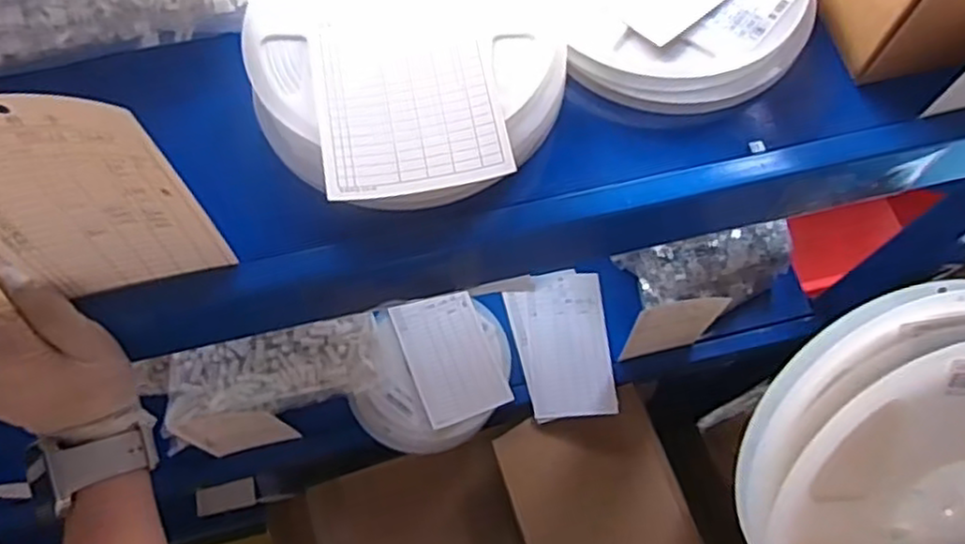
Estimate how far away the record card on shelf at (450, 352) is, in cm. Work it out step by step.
Opposite edges: (428, 298), (474, 417)
Real size: about 14.3 cm
Apparent size = sqrt((474 - 428)^2 + (417 - 298)^2) = 128 px
Focal length: about 700 px
Depth = focal length * real size / apparent size = 700 * 14.3 / 128 = 78.2 cm
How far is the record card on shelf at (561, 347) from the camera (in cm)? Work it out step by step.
Opposite edges: (548, 273), (570, 417)
Real size: about 16.8 cm
Apparent size = sqrt((570 - 548)^2 + (417 - 273)^2) = 146 px
Depth = focal length * real size / apparent size = 700 * 16.8 / 146 = 80.5 cm
